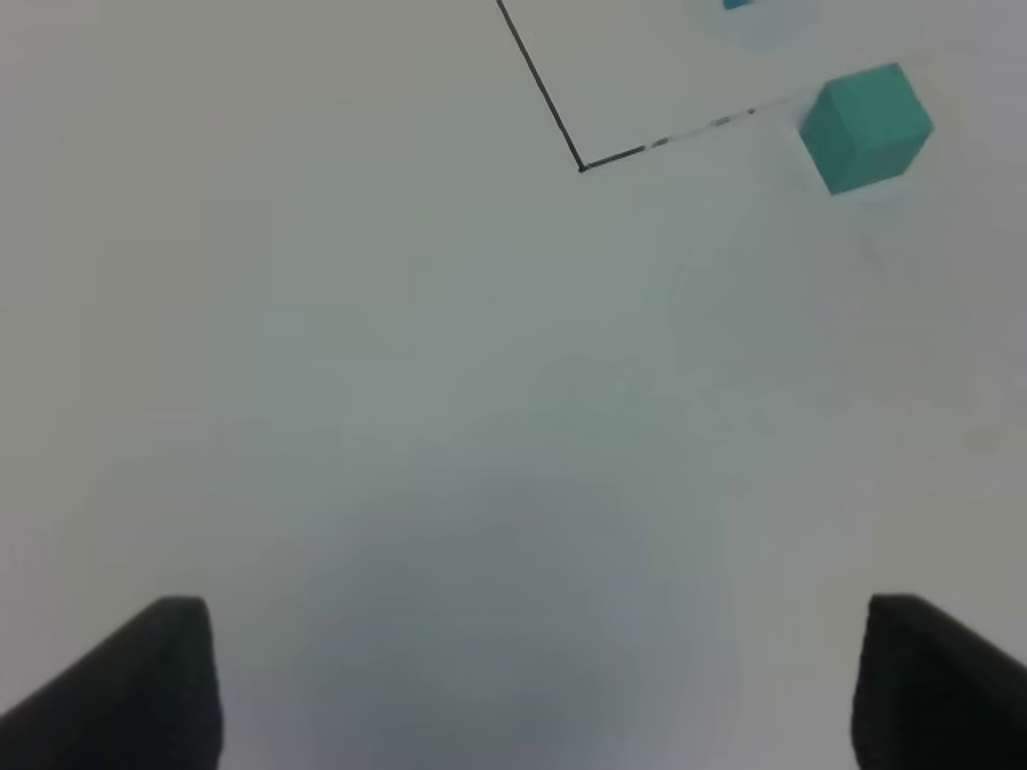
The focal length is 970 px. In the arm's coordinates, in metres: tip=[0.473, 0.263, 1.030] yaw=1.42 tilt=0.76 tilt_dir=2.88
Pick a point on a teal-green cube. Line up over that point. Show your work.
Teal-green cube: at (868, 127)
Where the gripper would land: (458, 709)
Offset right in the image ≈ 0.189 m
Offset up in the image ≈ 0.261 m
Image right, in the arm's axes = (cos(yaw), sin(yaw)) = (cos(1.42), sin(1.42)) = (0.150, 0.989)
Image up, in the arm's axes = (-sin(yaw), cos(yaw)) = (-0.989, 0.150)
Move = offset right × image right + offset up × image up = 0.189 × (0.150, 0.989) + 0.261 × (-0.989, 0.150) = (-0.230, 0.226) m
New position = tip + move = (0.473, 0.263) + (-0.230, 0.226) = (0.243, 0.489) m
Length of the move = √((-0.230)² + 0.226²) = 0.322 m
Already lined up (within 0.02 m)? 0.322 ≥ 0.02, so no
